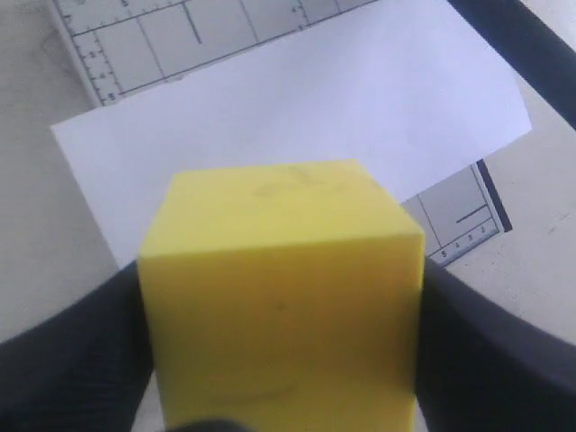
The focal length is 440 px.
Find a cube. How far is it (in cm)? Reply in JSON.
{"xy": [281, 270], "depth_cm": 9.6}
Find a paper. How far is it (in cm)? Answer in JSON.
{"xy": [392, 85], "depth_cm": 25.0}
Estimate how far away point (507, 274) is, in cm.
30.4
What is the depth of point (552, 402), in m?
0.058
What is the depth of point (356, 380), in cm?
10.5
